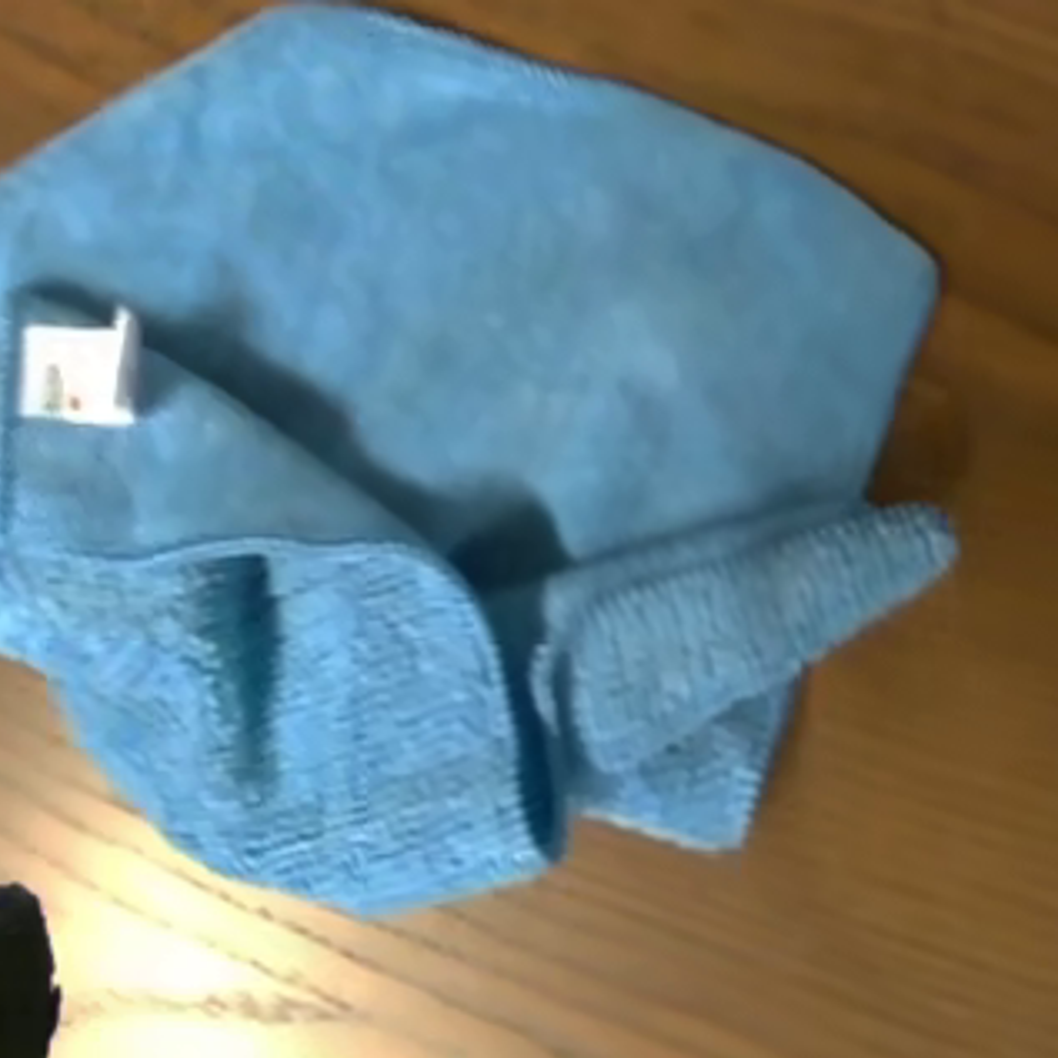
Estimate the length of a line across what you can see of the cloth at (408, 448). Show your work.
True size: about 22.2 cm
Endpoints: (3, 174), (791, 707)
Size in the image = sqrt((791 - 3)^2 + (707 - 174)^2) = 951 px
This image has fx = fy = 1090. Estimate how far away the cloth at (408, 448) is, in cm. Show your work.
Depth = focal length * true size / size in the image = 1090 * 22.2 / 951 = 25.4 cm
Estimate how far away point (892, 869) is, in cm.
24.6
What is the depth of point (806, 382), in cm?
24.5
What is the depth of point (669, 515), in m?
0.246
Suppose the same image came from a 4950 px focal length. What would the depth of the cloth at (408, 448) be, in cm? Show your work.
Depth = focal length * true size / size in the image = 4950 * 22.2 / 951 = 115.6 cm
